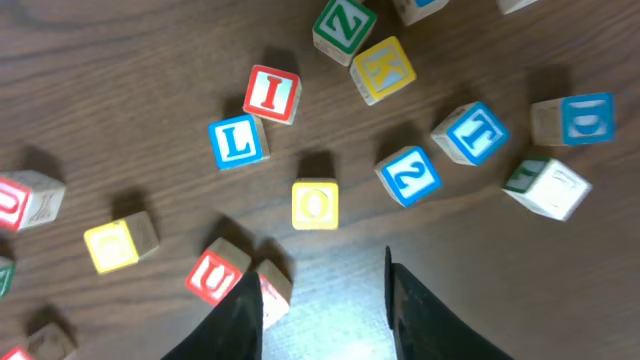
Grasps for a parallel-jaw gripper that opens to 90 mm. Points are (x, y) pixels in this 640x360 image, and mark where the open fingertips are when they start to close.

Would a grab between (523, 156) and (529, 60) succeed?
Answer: No

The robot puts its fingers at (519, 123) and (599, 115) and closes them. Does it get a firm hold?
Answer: Yes

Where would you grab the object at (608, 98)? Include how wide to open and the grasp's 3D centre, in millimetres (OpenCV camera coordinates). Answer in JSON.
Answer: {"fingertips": [[518, 112], [591, 148]], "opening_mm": 58, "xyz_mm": [166, -34, 224]}

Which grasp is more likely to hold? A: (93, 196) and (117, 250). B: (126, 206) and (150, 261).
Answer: B

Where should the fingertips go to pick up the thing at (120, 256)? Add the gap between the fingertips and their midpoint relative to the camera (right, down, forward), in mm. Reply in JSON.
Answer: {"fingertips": [[103, 276], [156, 192]], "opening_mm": 78, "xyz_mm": [-138, 42, 237]}

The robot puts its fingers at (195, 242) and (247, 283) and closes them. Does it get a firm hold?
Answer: Yes

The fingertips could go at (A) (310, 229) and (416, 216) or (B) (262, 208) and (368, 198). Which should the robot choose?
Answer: B

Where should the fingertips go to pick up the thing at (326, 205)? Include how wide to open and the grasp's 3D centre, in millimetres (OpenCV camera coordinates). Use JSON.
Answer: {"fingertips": [[280, 199], [350, 200]], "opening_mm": 50, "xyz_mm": [-1, 15, 232]}

